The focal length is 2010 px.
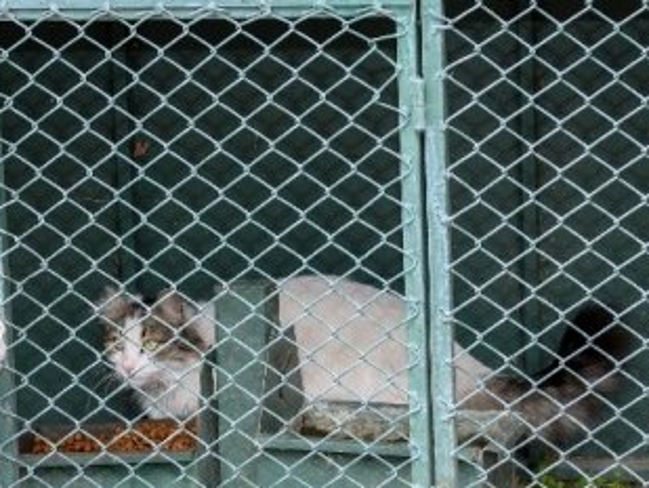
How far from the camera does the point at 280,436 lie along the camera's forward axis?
14.9 ft

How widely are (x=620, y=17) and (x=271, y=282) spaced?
1152 mm

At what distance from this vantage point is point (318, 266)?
5492 millimetres

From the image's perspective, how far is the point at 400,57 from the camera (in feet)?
12.8

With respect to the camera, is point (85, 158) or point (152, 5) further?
point (85, 158)

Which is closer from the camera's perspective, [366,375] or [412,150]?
[412,150]

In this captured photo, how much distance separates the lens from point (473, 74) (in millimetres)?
5277

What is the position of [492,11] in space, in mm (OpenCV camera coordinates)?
(388, -537, 4692)

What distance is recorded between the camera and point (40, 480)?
4405mm

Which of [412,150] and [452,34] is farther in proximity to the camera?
[452,34]

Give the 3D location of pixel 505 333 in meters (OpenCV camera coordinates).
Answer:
(0.48, 0.24, 5.42)

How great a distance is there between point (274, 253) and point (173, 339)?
1.70ft

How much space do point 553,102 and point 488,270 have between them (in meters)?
0.48

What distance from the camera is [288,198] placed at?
5409 millimetres

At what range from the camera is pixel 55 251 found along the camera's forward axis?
5.25m

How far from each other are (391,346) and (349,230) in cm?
59

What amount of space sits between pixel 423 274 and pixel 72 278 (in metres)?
1.70

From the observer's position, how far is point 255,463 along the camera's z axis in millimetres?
4572

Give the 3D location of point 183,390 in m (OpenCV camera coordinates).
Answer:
(-0.36, 0.37, 5.10)

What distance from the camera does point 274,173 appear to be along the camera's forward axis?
5.39m

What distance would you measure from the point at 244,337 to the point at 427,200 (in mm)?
808
